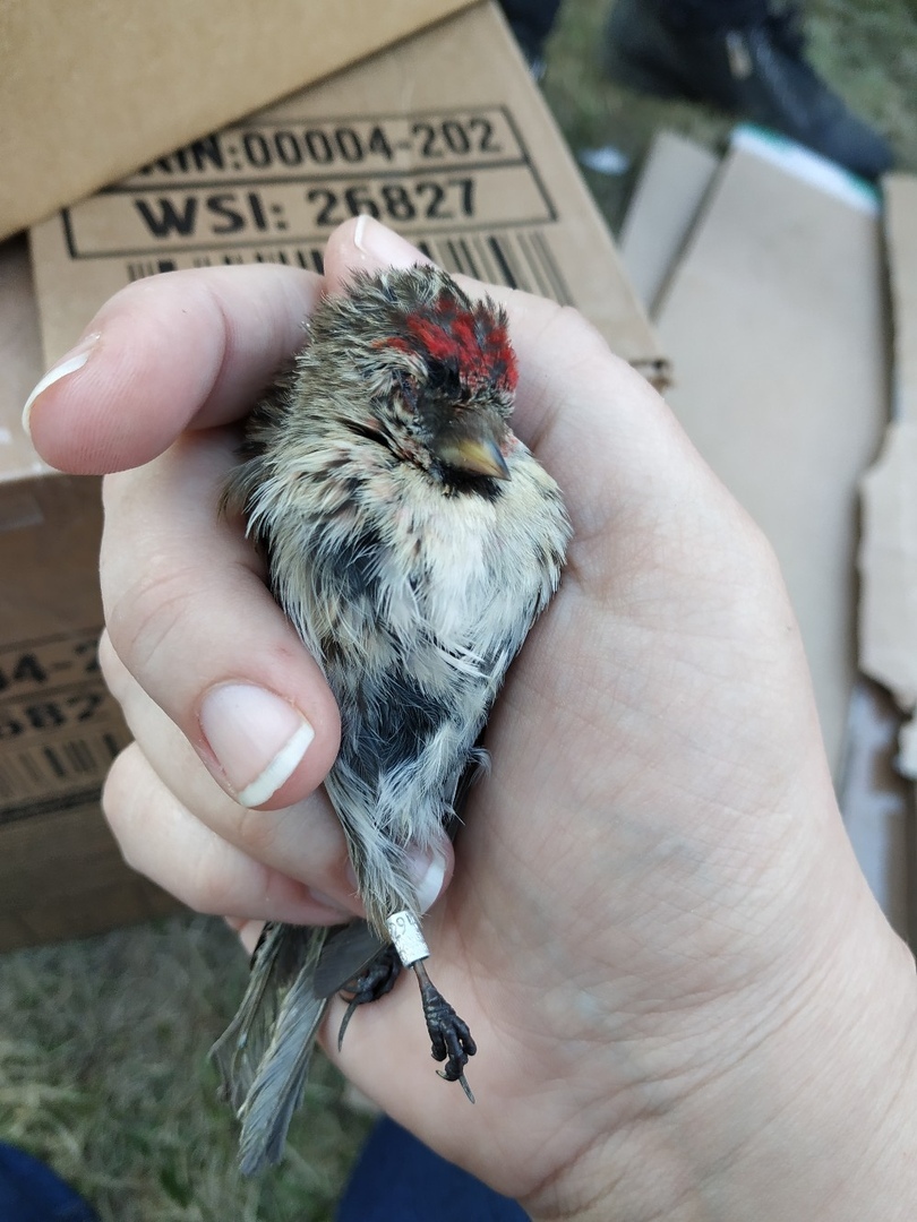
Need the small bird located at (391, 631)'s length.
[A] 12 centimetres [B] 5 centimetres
[A]
